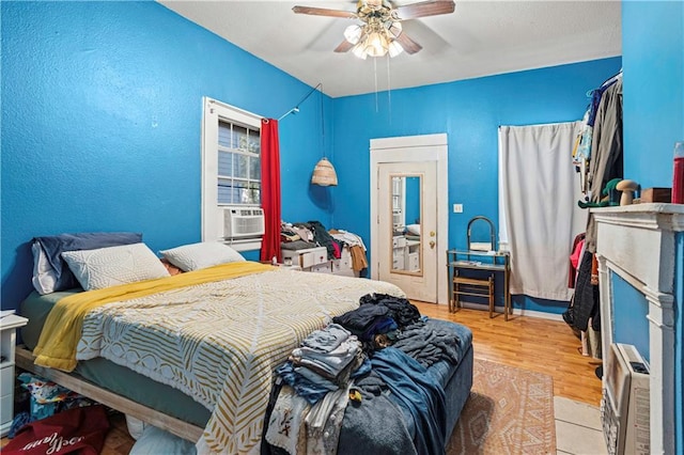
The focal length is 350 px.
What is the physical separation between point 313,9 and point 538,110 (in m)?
2.94

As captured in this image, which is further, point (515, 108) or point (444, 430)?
point (515, 108)

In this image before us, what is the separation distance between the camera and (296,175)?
4.64 meters

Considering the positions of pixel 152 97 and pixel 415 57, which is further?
pixel 415 57

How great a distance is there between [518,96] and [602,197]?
2.10 metres

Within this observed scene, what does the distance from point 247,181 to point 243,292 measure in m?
1.96

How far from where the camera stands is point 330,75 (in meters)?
4.41

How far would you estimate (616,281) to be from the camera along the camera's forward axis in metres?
1.93

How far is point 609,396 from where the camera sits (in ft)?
5.79

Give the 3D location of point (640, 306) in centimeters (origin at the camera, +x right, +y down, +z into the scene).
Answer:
(128, 34, 147)

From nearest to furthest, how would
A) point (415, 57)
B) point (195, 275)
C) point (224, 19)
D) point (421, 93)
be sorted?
point (195, 275) < point (224, 19) < point (415, 57) < point (421, 93)

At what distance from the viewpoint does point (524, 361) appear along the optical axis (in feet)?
9.32

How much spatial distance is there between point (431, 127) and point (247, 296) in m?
3.55

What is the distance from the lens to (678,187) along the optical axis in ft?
3.71

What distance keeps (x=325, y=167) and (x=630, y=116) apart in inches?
128

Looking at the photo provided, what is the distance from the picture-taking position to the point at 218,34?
11.3 feet

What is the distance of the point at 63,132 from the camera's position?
2383 millimetres

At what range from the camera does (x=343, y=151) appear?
5.27 m

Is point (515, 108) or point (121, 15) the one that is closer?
point (121, 15)

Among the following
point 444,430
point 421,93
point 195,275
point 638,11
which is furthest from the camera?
point 421,93

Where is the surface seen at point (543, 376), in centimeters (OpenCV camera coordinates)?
(150, 111, 257)

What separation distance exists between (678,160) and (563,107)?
3303mm

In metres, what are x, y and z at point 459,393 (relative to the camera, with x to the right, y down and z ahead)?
(0.65, 0.92, 1.91)
